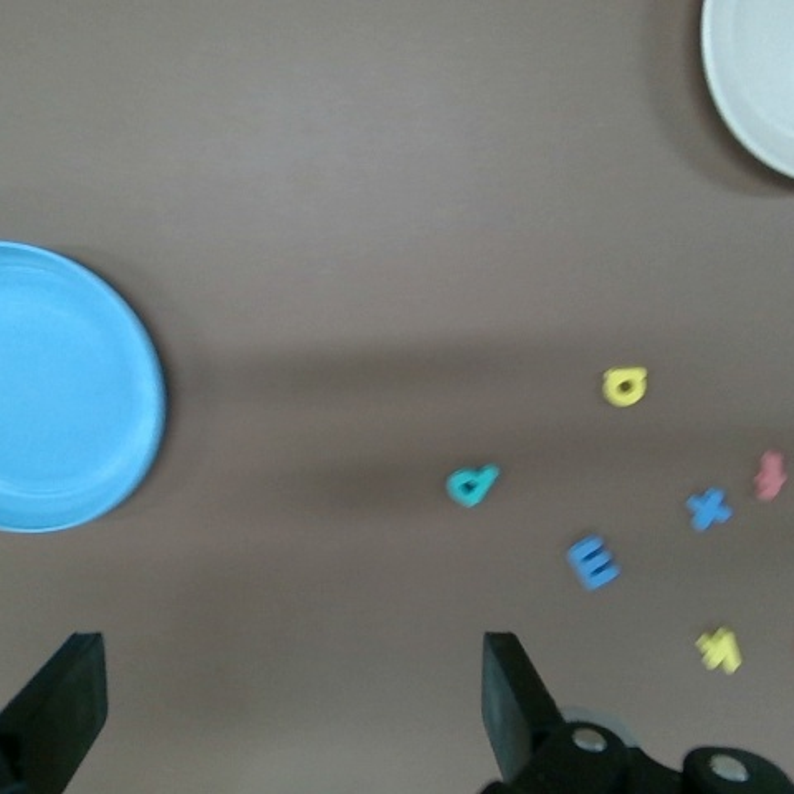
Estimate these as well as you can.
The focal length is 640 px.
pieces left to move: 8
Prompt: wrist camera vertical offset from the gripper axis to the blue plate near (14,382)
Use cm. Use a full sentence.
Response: In the gripper frame, the blue plate near (14,382)'s up/down displacement from the approach line is 5.3 cm up.

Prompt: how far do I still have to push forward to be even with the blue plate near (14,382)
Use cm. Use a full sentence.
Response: Along the tool axis, the blue plate near (14,382) sits beyond the tool tip by 27.9 cm.

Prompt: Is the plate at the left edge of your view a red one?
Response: No, the plate at the left edge is blue.

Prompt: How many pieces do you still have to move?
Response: 8 pieces

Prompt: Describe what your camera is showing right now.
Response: Looking down past dark gripper fingers, the view shows a plain grey-brown surface with a blue plate on the left, a pale plate in the top right corner, and several small colourful letter-shaped pieces on the right.

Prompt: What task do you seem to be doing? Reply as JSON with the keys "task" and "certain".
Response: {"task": "possibly picking up small letter-shaped pieces and sorting them onto plates", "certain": false}

